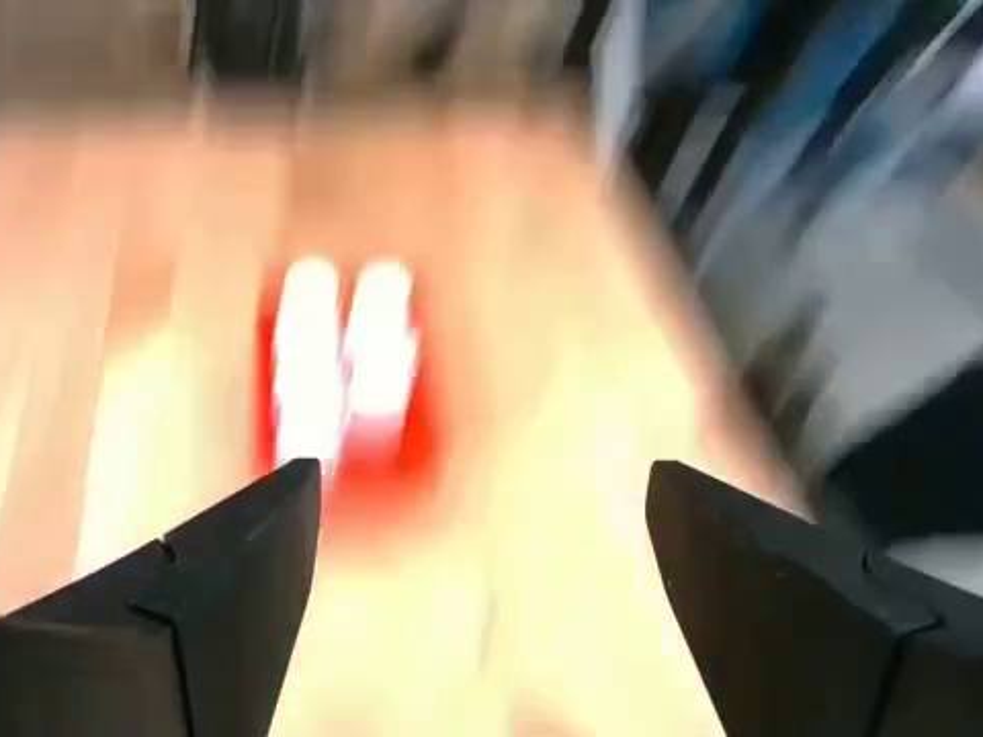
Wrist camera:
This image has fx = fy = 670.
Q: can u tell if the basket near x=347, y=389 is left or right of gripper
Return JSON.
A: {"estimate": "left"}
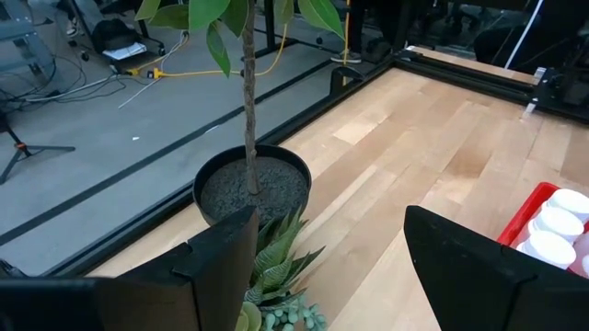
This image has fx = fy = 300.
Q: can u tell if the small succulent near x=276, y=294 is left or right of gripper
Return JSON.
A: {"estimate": "left"}
